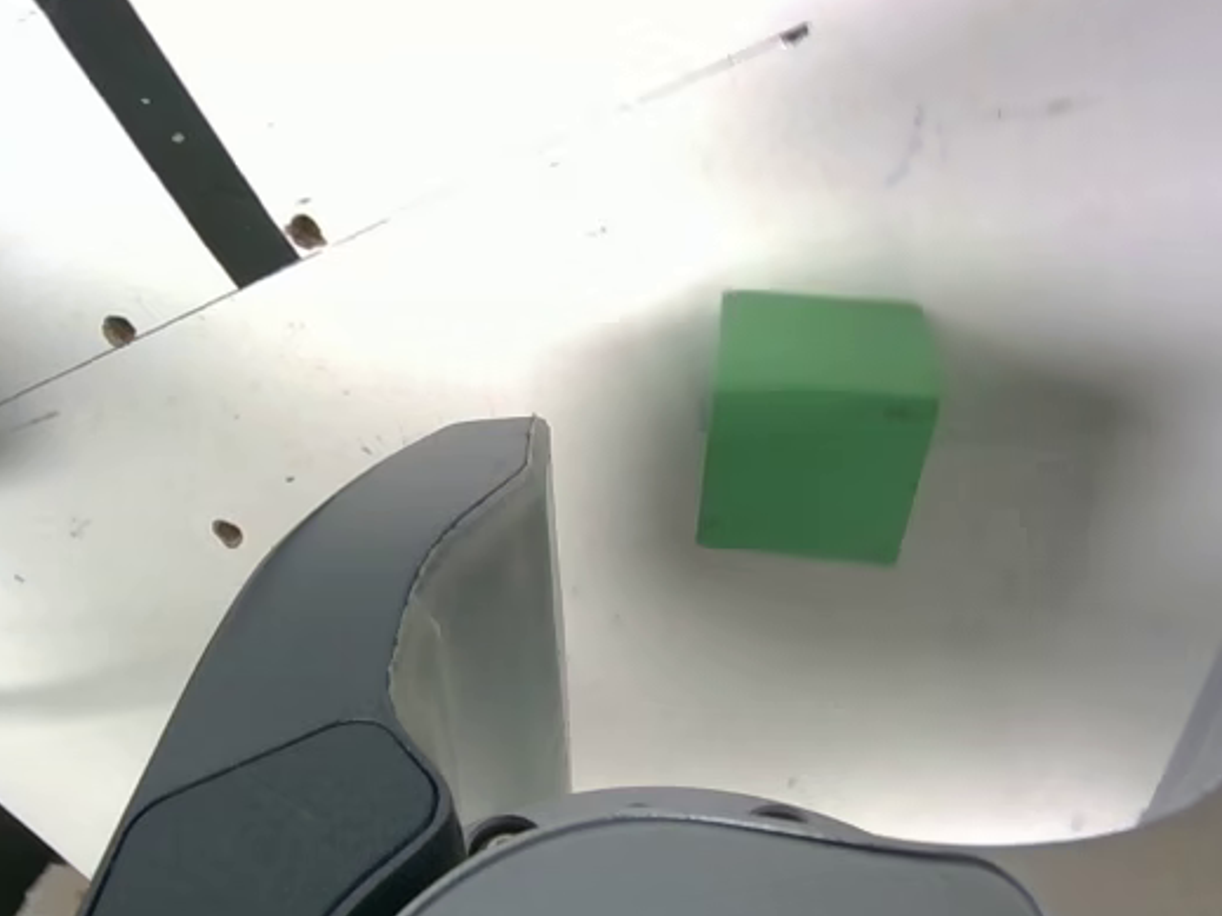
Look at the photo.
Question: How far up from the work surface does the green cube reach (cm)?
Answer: 4.1

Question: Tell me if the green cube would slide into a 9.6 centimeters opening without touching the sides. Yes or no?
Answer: yes

